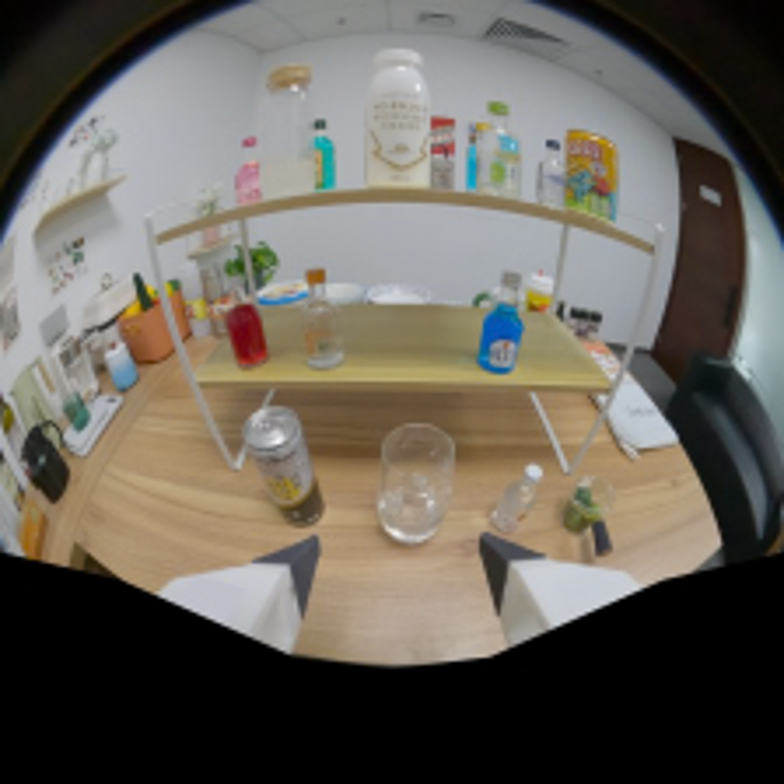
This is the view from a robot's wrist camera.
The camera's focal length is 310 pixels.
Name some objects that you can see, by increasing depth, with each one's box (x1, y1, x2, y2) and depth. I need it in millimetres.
- clear glass bottle: [476, 122, 497, 196], 174 mm
- silver beverage can: [242, 406, 322, 525], 244 mm
- white bottle: [536, 140, 564, 210], 249 mm
- clear glass bottle: [315, 119, 336, 189], 250 mm
- clear glass bottle: [234, 136, 262, 203], 260 mm
- blue liquid bottle: [476, 273, 525, 374], 266 mm
- clear glass bottle: [301, 270, 343, 368], 266 mm
- red liquid bottle: [224, 301, 270, 368], 278 mm
- white bottle: [490, 466, 542, 532], 288 mm
- clear glass cup: [564, 476, 616, 532], 302 mm
- clear glass cup: [378, 424, 455, 542], 303 mm
- two-tier wooden shelf rack: [144, 189, 665, 472], 333 mm
- white notebook: [609, 378, 679, 452], 446 mm
- white bottle: [178, 262, 214, 336], 620 mm

